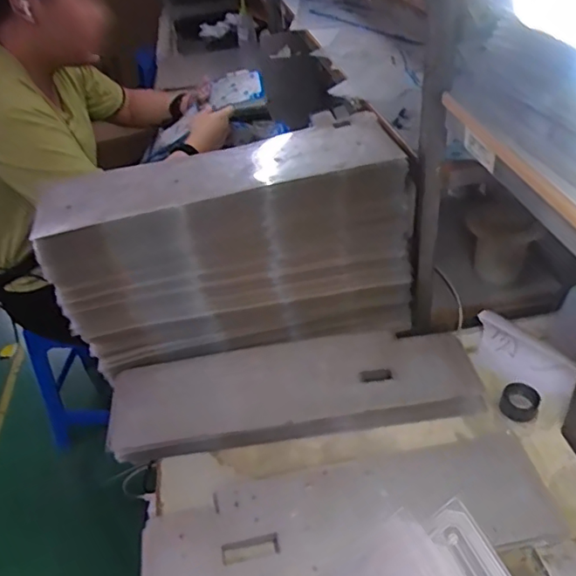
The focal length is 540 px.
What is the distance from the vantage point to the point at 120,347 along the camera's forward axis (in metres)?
0.697

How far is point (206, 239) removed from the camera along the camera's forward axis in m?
0.620

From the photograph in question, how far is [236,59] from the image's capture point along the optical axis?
219.4 cm

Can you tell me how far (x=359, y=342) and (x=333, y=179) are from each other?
0.206 meters

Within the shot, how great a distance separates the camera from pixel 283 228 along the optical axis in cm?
64.1

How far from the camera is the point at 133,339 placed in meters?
0.688

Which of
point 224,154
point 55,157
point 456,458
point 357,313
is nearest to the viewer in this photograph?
point 456,458

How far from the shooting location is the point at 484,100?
0.480m

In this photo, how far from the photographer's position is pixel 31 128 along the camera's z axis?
841 mm

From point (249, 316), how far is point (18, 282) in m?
0.693

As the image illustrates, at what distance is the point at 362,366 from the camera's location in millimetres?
666

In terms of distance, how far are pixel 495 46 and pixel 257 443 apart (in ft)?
1.552

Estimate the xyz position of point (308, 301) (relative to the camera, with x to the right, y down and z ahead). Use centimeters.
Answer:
(2.6, 1.7, 69.6)

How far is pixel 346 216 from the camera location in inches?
25.63

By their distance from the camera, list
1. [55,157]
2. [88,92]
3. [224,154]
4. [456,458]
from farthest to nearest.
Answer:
[88,92], [55,157], [224,154], [456,458]

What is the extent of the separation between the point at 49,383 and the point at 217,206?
987mm

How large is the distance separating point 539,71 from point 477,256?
1.379 feet

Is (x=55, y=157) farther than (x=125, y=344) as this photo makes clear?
Yes

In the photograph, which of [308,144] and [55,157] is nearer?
[308,144]

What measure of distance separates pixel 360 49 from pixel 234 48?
1.285 meters

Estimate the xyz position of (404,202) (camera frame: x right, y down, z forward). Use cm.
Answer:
(14.0, -10.2, 65.5)

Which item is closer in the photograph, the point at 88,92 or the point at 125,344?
the point at 125,344

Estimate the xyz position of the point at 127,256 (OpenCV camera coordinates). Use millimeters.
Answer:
(-178, -35, 605)
